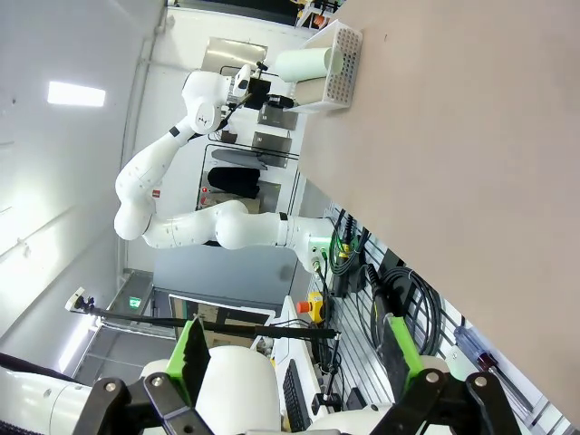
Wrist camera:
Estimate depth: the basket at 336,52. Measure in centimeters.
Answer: 65.3 cm
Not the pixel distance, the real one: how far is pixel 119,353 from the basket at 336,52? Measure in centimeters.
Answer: 352.9 cm
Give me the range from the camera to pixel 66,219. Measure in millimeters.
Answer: 2530 mm
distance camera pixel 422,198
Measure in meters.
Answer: 0.391 m
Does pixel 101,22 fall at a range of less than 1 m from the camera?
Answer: Nope
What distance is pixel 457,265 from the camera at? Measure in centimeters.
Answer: 31.0 cm
